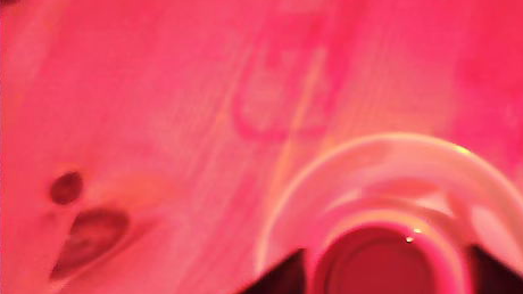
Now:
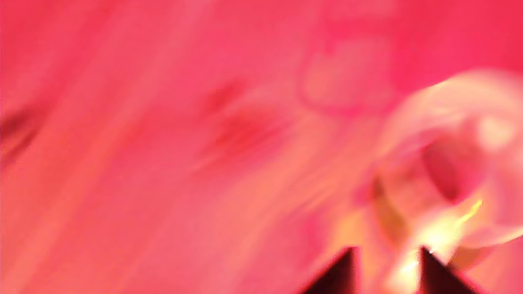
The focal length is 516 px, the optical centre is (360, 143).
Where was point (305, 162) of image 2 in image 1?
[180, 276]
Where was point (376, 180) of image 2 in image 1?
hidden
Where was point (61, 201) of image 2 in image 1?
out of view
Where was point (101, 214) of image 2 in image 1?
out of view
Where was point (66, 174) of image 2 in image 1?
out of view
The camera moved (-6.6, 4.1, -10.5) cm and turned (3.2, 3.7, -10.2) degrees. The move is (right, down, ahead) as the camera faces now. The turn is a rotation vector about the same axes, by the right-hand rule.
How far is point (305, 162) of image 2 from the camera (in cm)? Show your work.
Same point in image 1: (180, 276)
Lens distortion: small
Corrected for the turn = (180, 276) rotated by (-3.2, -3.7, 10.2) degrees = (114, 272)
Shift in x = 114 - 305 = -191 px
Pixels from centre = 114 - 360 = -246 px
Depth = (focal length × move right - pixels from centre × move ahead) / shift = (516 × (-6.6) - (-246) × (-10.5)) / (-191) = (-3405.6 - 2583) / (-191) = -5988.6 / (-191) = 31.4 cm
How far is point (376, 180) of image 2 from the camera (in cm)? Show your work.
Same point in image 1: hidden, so can't triangulate
Depth by eye ≈ 31.7 cm
